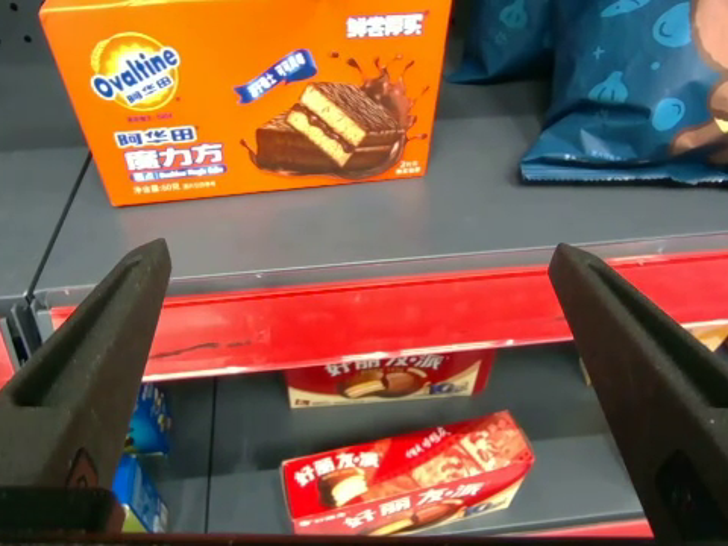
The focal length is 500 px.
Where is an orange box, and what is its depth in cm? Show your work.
Position in the image: (241, 96)
Edges: (73, 103), (436, 103)
Span in pixels = 436 - 73 = 363 px
True span ≈ 20.4 cm
Distance from the camera = focal length * true span / span in pixels = 500 * 20.4 / 363 = 28.1 cm
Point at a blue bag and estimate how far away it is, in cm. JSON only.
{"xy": [683, 106], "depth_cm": 27.9}
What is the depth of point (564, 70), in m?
0.322
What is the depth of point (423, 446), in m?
0.560
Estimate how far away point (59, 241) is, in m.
0.283
